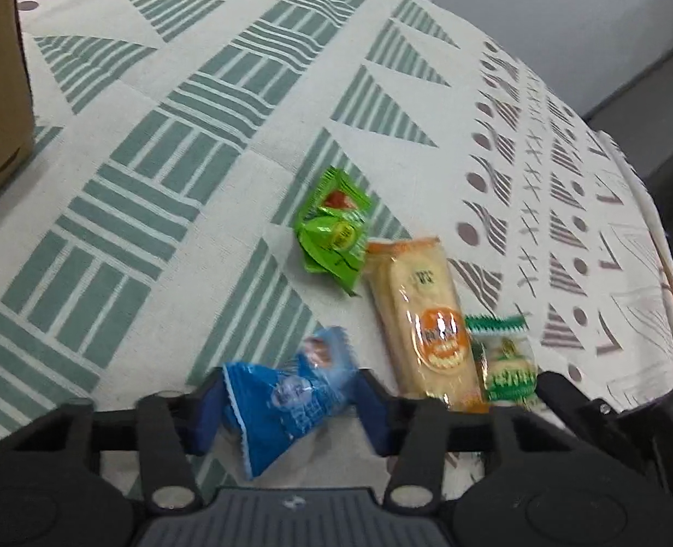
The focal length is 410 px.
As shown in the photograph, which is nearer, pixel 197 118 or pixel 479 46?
pixel 197 118

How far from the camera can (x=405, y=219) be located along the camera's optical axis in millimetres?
215

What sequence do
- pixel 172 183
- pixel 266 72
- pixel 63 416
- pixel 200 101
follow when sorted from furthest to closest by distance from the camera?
pixel 266 72
pixel 200 101
pixel 172 183
pixel 63 416

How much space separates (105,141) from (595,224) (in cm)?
37.3

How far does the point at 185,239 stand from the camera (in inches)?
6.23

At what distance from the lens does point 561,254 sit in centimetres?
27.2

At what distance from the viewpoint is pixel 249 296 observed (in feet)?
0.534

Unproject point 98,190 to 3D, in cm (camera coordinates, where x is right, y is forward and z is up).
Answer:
(-10.0, 14.9, 3.6)

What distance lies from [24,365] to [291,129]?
0.551ft

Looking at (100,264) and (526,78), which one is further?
(526,78)

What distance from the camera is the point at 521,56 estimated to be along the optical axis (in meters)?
1.138

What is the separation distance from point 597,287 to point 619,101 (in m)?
1.248

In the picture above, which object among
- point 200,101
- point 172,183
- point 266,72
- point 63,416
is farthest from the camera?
point 266,72

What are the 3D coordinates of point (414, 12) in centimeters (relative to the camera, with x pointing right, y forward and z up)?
(8.0, 32.0, 24.3)

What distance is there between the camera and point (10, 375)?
0.354ft

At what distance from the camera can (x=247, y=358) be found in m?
0.153

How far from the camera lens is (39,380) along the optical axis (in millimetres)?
113

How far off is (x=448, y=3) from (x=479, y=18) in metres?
0.115

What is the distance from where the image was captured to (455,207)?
0.776 feet

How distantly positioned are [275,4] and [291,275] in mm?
212

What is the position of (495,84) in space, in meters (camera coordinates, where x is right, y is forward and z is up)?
(0.149, 0.324, 0.171)

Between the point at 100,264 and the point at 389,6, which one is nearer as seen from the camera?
the point at 100,264

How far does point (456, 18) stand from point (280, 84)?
26.7 cm
